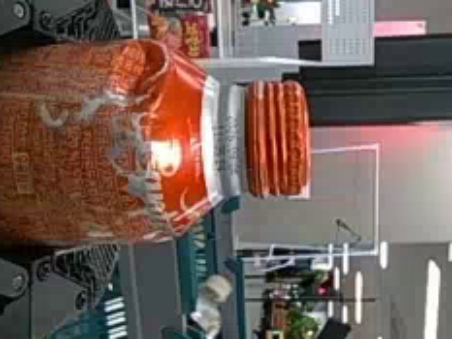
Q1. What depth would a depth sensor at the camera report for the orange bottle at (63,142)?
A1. 0.13 m

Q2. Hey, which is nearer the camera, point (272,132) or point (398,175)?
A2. point (272,132)

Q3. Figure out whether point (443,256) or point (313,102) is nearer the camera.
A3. point (313,102)

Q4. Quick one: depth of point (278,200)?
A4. 2.47 m

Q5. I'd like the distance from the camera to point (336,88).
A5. 1.52 m

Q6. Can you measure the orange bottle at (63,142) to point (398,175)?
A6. 2.44 m

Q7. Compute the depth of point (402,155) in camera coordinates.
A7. 2.30 m

